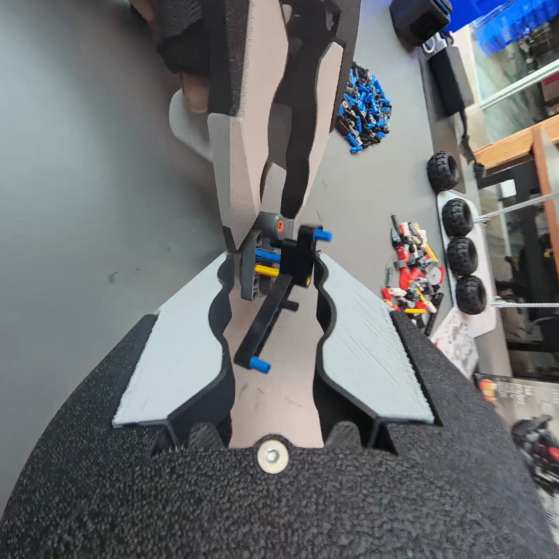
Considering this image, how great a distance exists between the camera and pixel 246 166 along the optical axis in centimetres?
12.0

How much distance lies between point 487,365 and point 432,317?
19.3 centimetres

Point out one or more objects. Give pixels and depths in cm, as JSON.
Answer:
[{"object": "set box", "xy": [542, 449], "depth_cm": 32.7}, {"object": "black beam", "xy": [267, 319], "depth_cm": 12.6}]

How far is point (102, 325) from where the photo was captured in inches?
5.40

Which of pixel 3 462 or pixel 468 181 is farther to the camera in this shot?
pixel 468 181

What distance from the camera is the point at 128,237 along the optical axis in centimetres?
15.0

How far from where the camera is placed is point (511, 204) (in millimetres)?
3226

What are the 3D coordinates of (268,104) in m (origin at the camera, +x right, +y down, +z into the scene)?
(-0.005, -0.074, 0.116)

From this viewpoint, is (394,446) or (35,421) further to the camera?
(35,421)

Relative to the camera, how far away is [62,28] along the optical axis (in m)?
0.143

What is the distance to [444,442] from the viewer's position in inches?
2.29

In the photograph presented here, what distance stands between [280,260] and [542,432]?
41.5cm

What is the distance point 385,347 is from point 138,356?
7.1cm

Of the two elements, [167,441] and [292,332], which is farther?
[292,332]

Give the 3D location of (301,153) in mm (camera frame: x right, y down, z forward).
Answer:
(12, -72, 156)

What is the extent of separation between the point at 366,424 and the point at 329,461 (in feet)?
0.058

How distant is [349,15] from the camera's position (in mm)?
137

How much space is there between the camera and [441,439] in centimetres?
5.9
